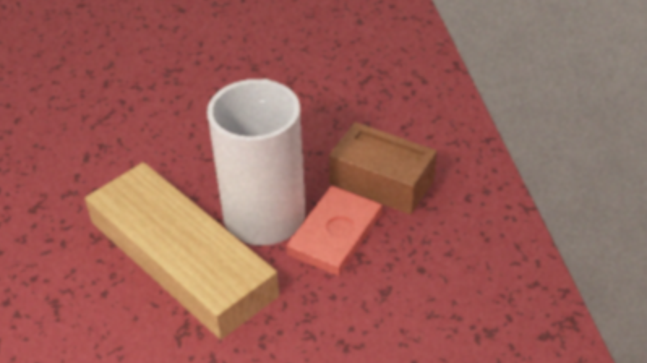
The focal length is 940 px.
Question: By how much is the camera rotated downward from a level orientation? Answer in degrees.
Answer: 45

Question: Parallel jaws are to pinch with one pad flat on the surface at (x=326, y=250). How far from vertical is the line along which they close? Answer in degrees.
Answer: 1

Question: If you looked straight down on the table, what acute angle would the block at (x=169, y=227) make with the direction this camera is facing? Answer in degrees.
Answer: 42

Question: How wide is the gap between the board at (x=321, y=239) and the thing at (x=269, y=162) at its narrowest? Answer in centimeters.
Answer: 0.5

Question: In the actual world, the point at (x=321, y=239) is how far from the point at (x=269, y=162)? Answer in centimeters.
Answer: 8.3

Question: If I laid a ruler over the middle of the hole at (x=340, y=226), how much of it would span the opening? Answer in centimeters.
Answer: 2.3

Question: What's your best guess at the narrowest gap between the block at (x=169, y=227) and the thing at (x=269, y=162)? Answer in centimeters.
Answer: 1.5

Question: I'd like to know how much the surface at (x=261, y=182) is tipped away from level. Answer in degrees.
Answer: 90

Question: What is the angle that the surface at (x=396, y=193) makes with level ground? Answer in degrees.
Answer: 90

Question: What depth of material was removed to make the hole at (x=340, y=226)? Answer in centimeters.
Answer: 0.3

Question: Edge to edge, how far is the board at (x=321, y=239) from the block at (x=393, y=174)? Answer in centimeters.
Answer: 1.0

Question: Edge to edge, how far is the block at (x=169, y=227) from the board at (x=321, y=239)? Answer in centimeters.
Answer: 3.2

